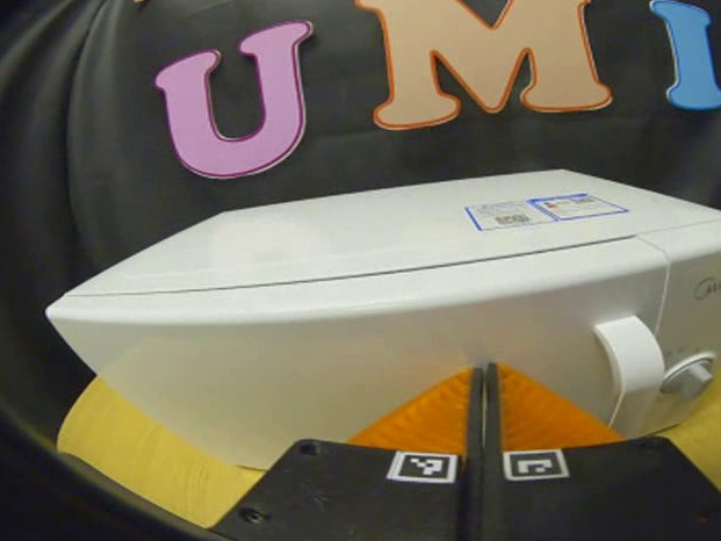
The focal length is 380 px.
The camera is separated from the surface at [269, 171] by 54.6 cm.
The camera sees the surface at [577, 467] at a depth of 6.1 cm.
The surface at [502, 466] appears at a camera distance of 6.9 cm.
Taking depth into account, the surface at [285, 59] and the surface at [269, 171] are 19.2 cm apart.
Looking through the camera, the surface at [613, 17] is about 34.0 cm away.
